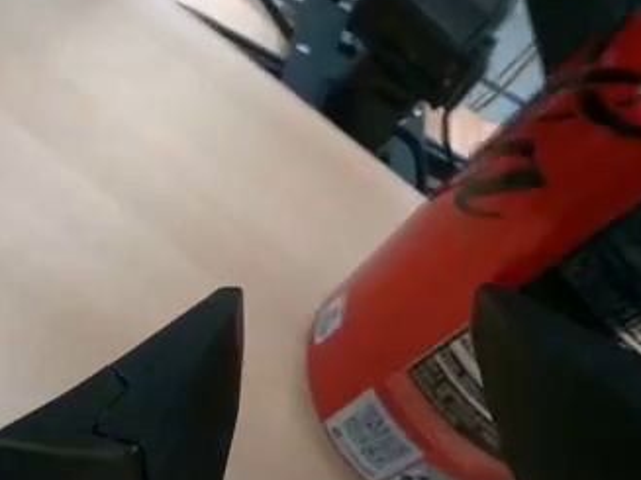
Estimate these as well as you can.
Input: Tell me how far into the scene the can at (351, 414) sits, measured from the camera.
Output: The image puts the can at (351, 414) at a depth of 6 inches.
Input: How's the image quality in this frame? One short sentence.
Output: The image is fairly soft and blurry, with little fine detail.
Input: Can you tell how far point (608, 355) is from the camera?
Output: Along the camera's viewing axis, point (608, 355) is 3 inches out.
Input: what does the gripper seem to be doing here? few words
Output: Grasping a red cylindrical container
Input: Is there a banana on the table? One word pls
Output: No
